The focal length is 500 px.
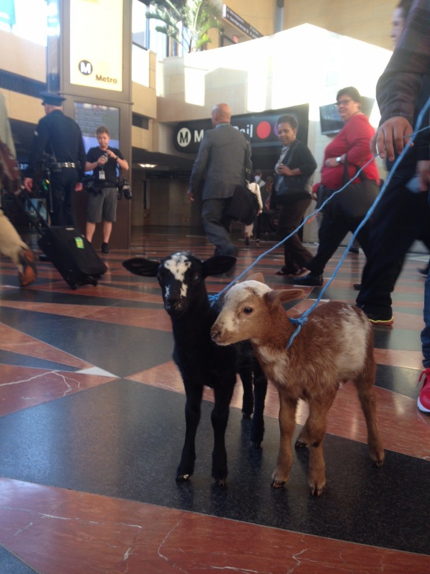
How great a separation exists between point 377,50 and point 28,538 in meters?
14.9

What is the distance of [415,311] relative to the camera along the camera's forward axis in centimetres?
418

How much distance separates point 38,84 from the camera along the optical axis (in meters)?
15.5

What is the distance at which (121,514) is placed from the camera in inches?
52.1

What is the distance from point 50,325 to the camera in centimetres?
346

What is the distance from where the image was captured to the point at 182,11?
66.3 ft

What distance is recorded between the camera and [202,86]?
58.2ft

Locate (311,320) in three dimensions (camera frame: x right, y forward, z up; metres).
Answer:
(0.30, 1.54, -0.11)

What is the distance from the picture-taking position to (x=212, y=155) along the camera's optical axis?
545 cm

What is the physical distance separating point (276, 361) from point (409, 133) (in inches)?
45.3

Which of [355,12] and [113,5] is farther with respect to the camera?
[355,12]

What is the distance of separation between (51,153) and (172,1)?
56.5 feet

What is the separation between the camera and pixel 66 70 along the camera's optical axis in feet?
27.9

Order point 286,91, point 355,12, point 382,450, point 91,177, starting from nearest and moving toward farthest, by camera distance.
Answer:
point 382,450 → point 91,177 → point 286,91 → point 355,12

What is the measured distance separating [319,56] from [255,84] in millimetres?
2521

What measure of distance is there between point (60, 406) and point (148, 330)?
1.34 m

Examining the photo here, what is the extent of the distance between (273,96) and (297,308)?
13.5 metres

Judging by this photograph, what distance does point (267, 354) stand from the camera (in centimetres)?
145

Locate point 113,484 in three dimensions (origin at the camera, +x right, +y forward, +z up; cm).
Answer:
(-30, 148, -59)

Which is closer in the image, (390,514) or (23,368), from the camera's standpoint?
(390,514)

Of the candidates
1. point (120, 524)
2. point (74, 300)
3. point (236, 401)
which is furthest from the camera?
point (74, 300)

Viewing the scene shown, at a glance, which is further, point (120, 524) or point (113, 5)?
point (113, 5)

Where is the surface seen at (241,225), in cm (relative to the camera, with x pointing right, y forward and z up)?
(123, 2342, 289)
